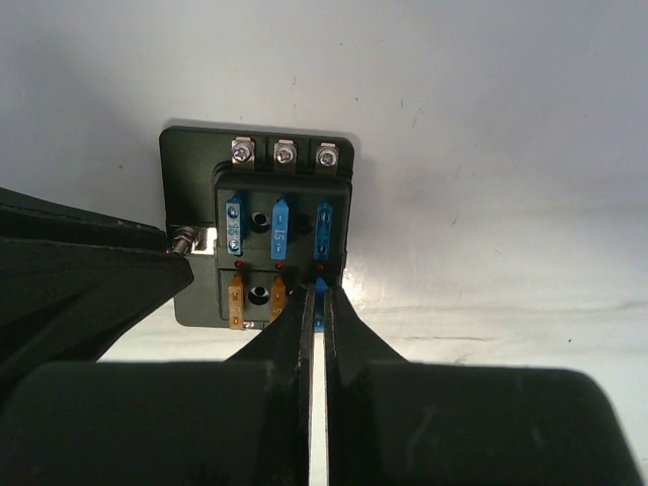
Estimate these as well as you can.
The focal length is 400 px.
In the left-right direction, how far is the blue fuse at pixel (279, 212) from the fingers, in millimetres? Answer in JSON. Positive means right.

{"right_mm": -10}

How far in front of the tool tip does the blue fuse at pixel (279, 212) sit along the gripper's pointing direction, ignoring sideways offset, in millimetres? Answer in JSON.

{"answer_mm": 12}

